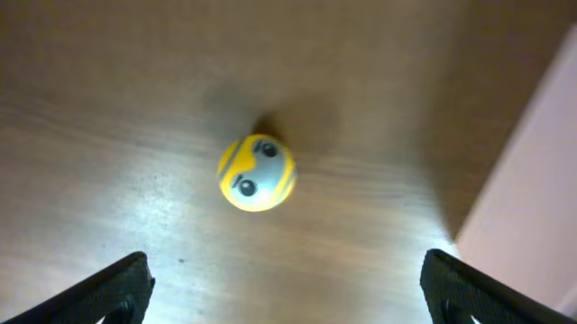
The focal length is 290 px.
Question: What's the depth of the yellow toy seen at (257, 171) in this frame?
A. 0.212 m B. 0.350 m C. 0.576 m D. 0.129 m
Answer: A.

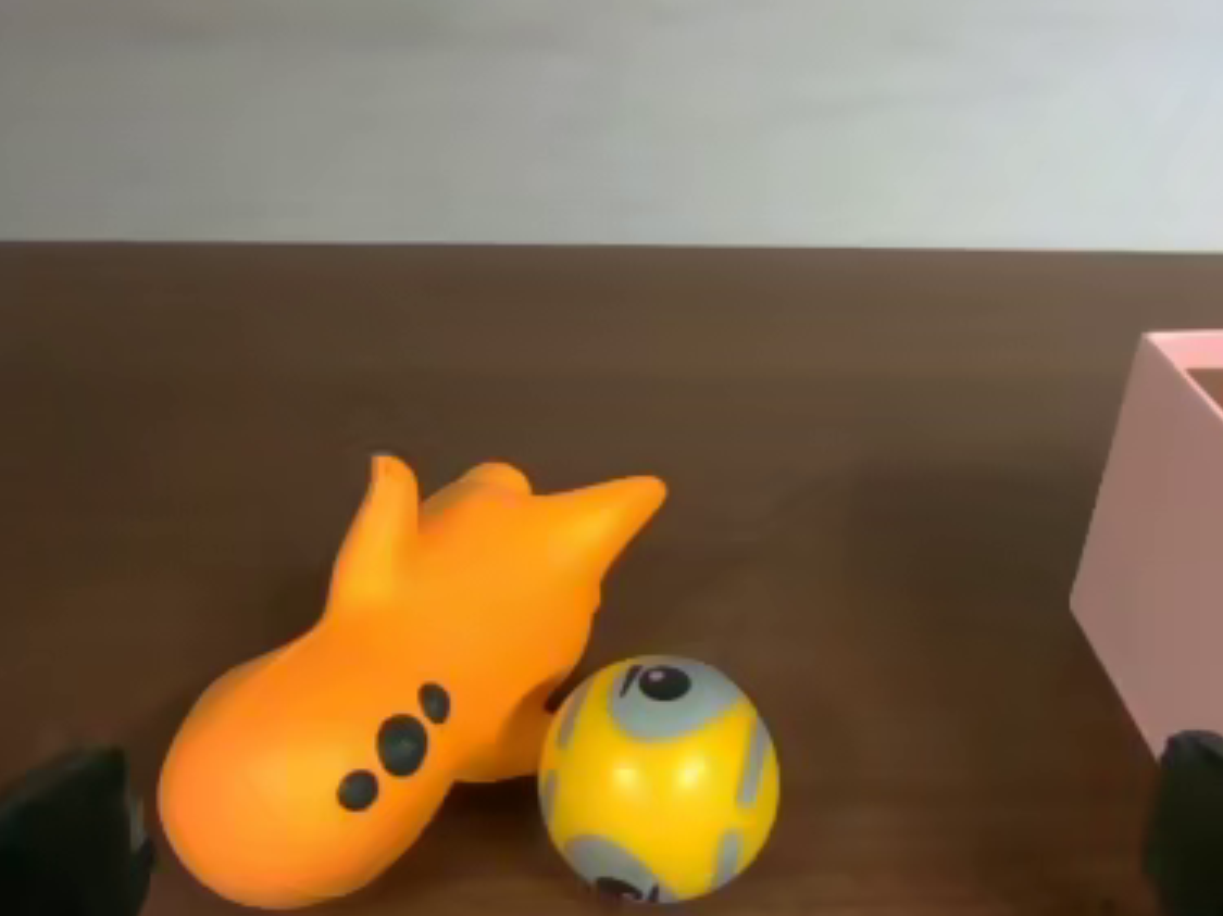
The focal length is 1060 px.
Question: What's the depth of the yellow ball seen at (657, 774) in this frame?
A. 0.141 m B. 0.235 m C. 0.085 m
Answer: B.

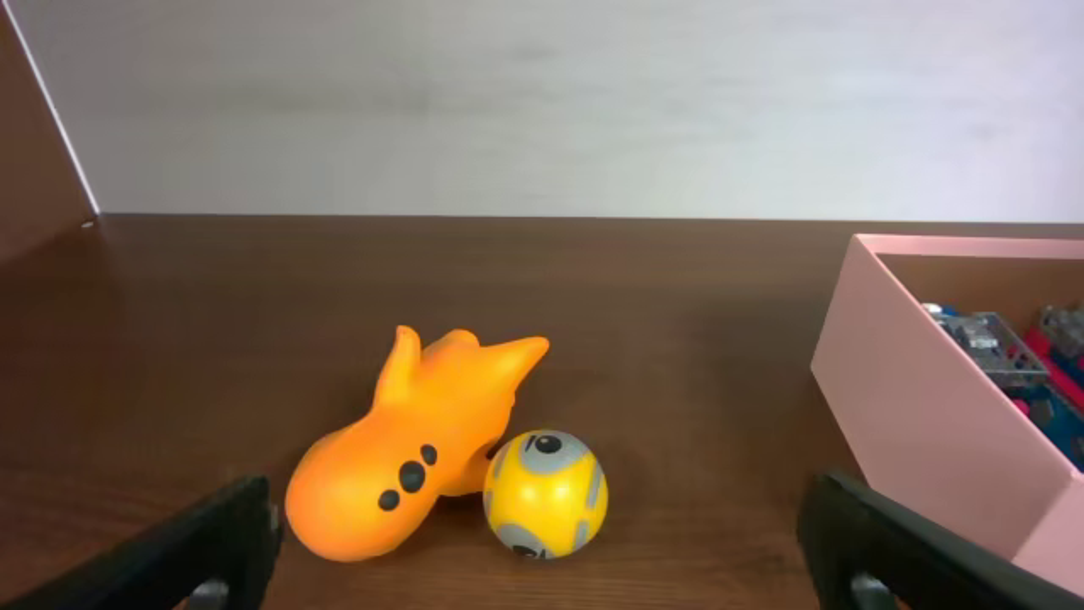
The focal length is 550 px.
Question: What's the depth of the orange toy seen at (403, 458) in this frame?
A. 0.432 m B. 0.249 m
Answer: B.

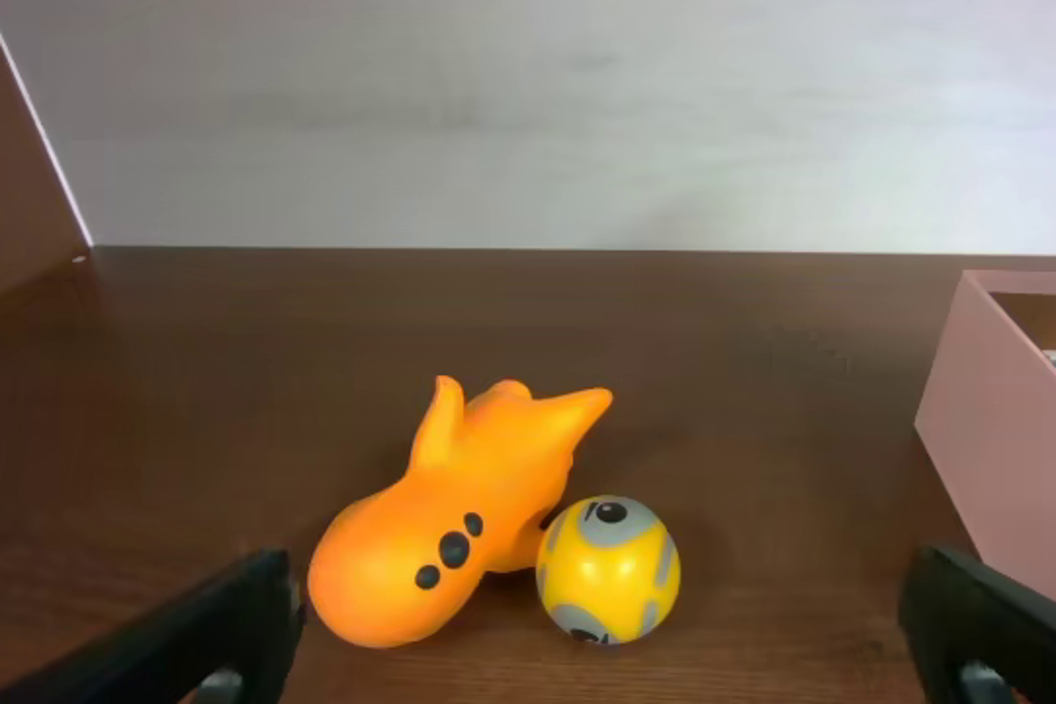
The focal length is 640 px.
Question: What's the depth of the yellow toy seen at (611, 570) in this frame?
A. 0.388 m B. 0.239 m C. 0.091 m D. 0.148 m
Answer: B.

